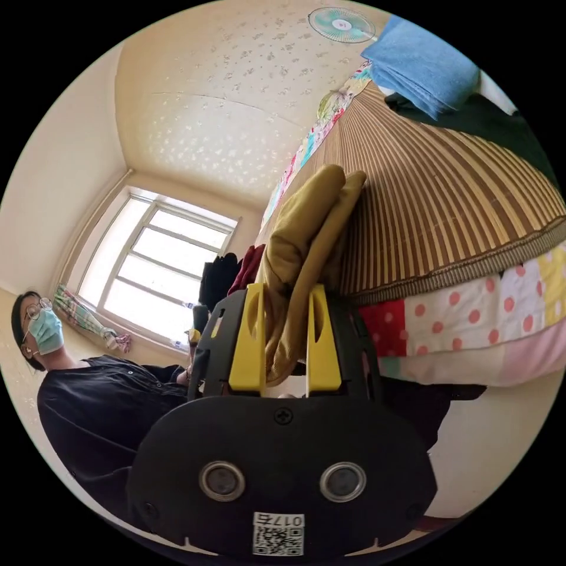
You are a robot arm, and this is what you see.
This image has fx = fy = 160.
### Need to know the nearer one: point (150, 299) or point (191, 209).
Point (150, 299)

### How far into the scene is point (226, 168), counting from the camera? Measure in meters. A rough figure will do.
About 1.6 m

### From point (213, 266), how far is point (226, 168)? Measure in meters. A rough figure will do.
About 1.4 m

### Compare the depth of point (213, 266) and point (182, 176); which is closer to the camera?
Point (213, 266)

